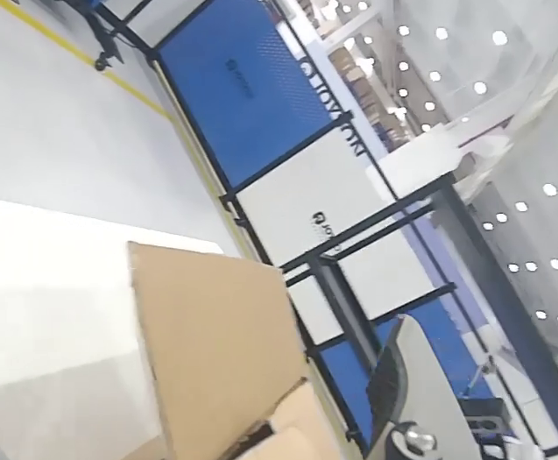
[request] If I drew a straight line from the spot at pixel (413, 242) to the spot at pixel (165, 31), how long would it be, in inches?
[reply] Roughly 106.8 inches.
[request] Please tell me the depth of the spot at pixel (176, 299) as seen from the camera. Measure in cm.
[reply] Somewhere near 22.3 centimetres.
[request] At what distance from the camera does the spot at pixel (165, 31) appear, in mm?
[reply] It's 3812 millimetres away.
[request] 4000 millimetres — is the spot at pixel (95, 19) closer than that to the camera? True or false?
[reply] true
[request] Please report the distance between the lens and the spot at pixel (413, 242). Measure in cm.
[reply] Looks like 331.2 centimetres.
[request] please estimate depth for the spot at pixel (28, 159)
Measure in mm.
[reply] The camera is 1514 millimetres from the spot at pixel (28, 159).
